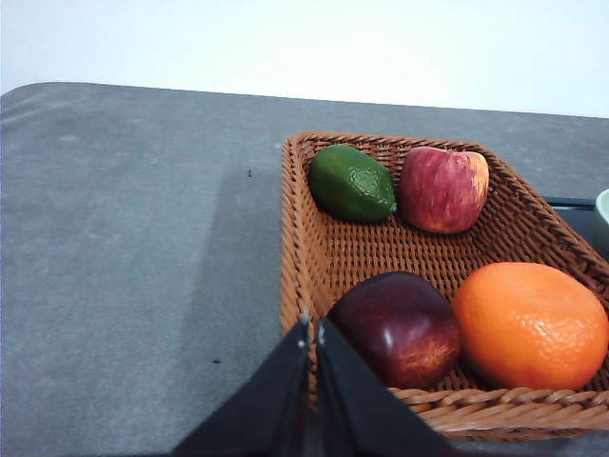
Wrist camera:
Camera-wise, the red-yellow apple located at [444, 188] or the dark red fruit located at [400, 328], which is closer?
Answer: The dark red fruit
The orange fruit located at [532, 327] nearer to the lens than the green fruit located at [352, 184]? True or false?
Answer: True
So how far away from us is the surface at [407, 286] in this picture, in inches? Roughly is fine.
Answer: 9 in
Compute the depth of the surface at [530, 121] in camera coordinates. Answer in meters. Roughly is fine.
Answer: 0.71 m
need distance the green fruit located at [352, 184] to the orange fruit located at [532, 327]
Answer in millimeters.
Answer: 180 mm
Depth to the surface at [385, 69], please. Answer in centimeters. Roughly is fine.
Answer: 69 cm
